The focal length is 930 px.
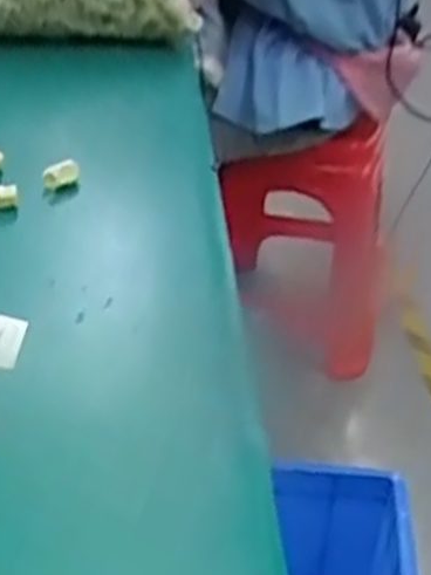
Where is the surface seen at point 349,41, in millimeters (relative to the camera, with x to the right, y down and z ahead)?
(197, -357, 1471)

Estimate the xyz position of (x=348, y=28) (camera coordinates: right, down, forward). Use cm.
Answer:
(19.2, -37.0, 145.0)

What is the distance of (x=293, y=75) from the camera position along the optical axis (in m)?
1.474

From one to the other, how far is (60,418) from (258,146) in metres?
1.153

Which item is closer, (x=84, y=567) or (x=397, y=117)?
(x=84, y=567)

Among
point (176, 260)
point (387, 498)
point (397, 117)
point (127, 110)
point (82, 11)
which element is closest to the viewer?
point (176, 260)

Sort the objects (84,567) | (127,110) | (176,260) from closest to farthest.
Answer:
(84,567)
(176,260)
(127,110)

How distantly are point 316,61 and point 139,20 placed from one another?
0.633m

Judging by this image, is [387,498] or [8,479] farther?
[387,498]

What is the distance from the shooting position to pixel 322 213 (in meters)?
1.766

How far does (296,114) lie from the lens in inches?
59.59

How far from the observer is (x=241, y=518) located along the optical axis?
16.35 inches

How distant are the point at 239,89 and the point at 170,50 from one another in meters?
0.592

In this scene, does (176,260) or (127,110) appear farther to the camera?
(127,110)

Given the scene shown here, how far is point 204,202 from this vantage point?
644 mm

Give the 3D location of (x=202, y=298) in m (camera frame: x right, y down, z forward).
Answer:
(-0.008, 0.007, 0.559)

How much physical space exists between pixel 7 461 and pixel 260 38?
1104 mm

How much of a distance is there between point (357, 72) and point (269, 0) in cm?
19.8

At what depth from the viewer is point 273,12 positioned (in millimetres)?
1417

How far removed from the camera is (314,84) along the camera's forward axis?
1.487 m

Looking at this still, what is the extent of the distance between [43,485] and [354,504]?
0.792m

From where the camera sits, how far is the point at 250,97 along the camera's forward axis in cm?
147.8

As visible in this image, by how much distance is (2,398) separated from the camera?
45.2cm
